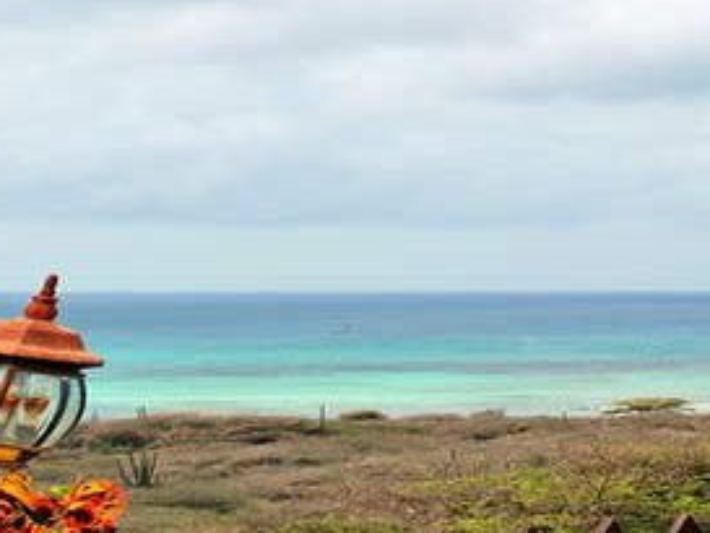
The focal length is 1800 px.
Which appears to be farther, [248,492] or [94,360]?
[248,492]

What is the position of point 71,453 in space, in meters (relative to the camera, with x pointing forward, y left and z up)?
(22.30, 3.51, -2.32)

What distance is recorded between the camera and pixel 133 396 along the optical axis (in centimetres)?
5478

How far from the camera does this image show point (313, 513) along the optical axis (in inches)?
453

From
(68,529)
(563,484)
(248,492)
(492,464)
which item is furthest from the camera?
(248,492)

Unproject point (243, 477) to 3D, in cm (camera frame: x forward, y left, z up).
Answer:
(1841, 114, -216)

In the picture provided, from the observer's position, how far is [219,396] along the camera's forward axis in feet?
179

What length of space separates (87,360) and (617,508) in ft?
17.3

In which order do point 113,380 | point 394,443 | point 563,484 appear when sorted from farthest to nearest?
point 113,380 > point 394,443 > point 563,484

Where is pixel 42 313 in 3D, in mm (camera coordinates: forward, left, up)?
(3515, 608, -91)

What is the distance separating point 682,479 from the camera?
28.2ft

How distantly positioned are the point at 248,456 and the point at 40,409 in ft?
55.9

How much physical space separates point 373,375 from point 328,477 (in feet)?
159

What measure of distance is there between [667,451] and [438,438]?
13826mm

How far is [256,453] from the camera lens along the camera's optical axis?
2080cm

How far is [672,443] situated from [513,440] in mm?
7118

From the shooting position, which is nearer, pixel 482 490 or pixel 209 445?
pixel 482 490

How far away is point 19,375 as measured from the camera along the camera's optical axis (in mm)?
3470

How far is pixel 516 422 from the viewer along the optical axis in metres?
25.0

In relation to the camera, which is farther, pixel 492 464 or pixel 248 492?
pixel 248 492

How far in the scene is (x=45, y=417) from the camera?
3.55 m

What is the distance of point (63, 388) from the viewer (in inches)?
138

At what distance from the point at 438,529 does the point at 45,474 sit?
11062mm
